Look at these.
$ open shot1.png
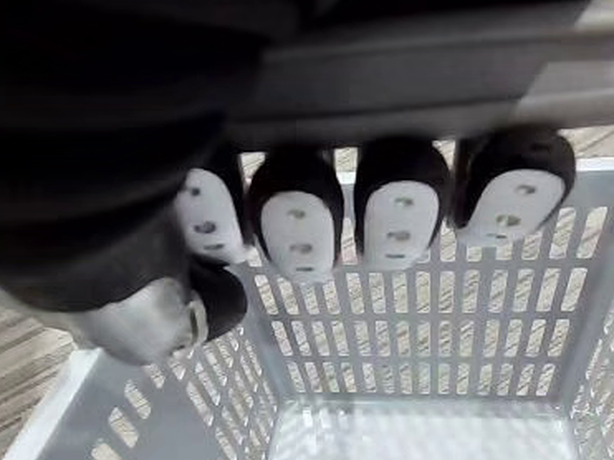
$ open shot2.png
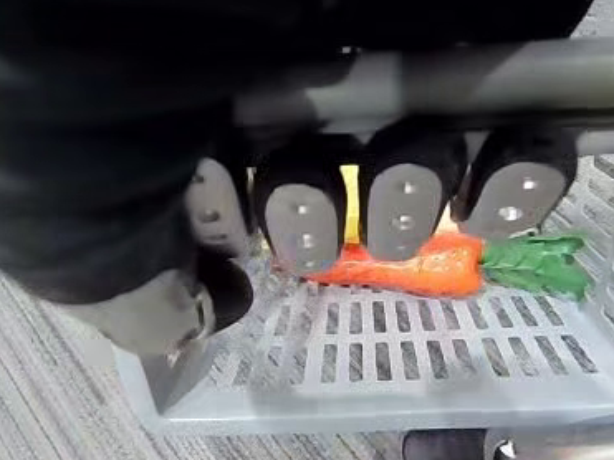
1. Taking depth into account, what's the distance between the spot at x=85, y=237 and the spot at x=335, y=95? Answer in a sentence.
They're about 0.045 meters apart.
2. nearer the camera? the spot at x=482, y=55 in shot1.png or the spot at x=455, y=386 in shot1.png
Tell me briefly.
Looks like the spot at x=482, y=55 in shot1.png.
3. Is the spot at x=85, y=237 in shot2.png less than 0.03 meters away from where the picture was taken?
No
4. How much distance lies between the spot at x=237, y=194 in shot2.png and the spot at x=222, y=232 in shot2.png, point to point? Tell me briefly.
roughly 0.009 meters
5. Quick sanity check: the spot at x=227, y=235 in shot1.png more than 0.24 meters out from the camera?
No
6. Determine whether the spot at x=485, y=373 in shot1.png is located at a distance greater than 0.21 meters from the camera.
Yes
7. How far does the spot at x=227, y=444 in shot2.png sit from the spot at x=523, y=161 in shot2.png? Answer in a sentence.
I'd say 0.628 meters.
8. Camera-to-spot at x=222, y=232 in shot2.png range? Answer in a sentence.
The camera is 0.093 meters from the spot at x=222, y=232 in shot2.png.
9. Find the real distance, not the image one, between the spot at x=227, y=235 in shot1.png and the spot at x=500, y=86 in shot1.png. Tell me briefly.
Roughly 0.054 meters.
